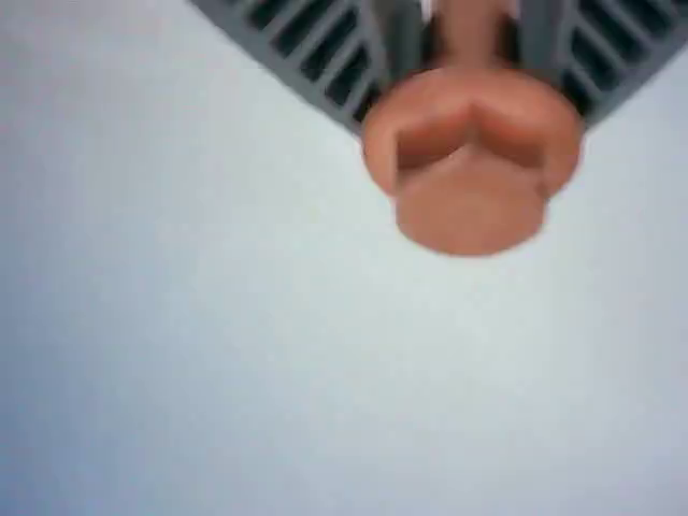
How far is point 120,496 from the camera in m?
0.23

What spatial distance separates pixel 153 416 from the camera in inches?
8.04

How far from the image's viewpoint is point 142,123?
0.497 ft

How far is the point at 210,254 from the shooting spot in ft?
0.56

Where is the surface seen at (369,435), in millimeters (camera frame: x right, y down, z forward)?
(15, 77, 205)

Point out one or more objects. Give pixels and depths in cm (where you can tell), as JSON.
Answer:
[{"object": "orange bolt", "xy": [470, 161]}, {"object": "white foam sheet", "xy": [216, 356], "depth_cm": 19.0}]

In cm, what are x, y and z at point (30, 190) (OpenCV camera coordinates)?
(-10.0, -2.0, 16.3)

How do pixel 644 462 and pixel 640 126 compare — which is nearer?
pixel 640 126

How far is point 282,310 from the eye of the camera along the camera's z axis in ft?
0.59

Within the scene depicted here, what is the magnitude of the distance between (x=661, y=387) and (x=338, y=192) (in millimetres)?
148

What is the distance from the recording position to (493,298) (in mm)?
175

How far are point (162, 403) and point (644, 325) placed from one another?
0.614 ft

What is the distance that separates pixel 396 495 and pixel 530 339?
0.315 feet

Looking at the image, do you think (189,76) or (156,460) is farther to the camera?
(156,460)

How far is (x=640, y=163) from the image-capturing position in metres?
0.15

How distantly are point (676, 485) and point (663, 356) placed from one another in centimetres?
7.4

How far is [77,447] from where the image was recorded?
0.699 ft
